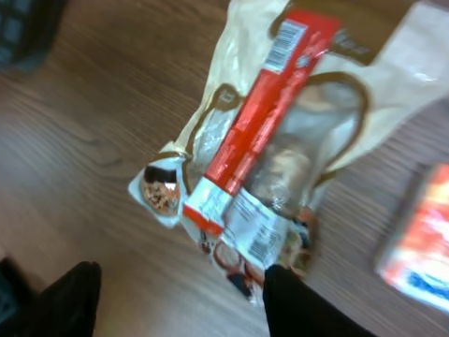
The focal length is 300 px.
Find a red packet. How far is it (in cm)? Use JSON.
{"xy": [432, 261], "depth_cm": 16.5}
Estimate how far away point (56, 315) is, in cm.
6.6
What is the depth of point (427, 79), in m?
0.19
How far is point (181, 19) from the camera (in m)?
0.27
